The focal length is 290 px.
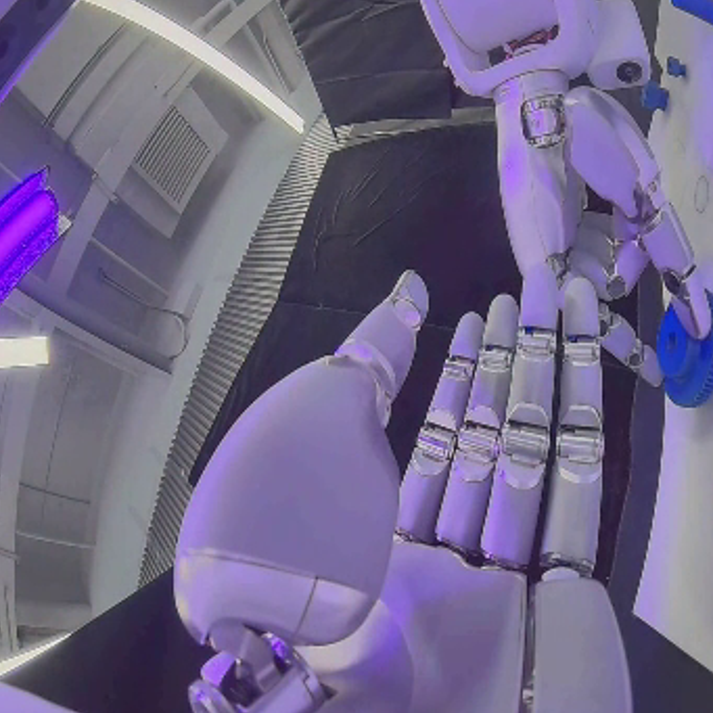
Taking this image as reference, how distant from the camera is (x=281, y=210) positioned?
1.434 metres

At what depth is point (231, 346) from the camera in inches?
51.17

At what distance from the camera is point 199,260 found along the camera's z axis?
5.696ft

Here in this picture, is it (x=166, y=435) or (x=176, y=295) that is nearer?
(x=166, y=435)

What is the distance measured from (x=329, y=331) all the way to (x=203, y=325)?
924mm

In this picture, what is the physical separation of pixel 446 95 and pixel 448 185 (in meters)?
0.352

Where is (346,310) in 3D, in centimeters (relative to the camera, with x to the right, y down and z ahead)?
(-3.7, -13.0, 99.4)

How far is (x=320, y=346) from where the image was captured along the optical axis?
3.286 feet

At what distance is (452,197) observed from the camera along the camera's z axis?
908 millimetres

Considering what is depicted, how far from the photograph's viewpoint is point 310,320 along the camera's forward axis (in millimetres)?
1067

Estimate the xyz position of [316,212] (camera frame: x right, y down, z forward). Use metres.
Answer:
(-0.188, -0.537, 1.262)

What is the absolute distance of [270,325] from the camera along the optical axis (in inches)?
46.63

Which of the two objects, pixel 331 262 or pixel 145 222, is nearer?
pixel 331 262

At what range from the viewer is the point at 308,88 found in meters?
1.912

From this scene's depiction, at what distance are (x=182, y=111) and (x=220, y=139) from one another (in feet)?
1.156

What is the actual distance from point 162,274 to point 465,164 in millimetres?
1937

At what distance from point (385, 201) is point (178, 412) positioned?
1320 millimetres

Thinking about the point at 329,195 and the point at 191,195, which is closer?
the point at 329,195

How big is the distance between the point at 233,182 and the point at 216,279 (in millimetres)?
736

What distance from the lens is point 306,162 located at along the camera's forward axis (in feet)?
4.825

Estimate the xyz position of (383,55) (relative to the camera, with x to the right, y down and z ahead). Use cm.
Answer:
(9.0, -95.5, 89.8)
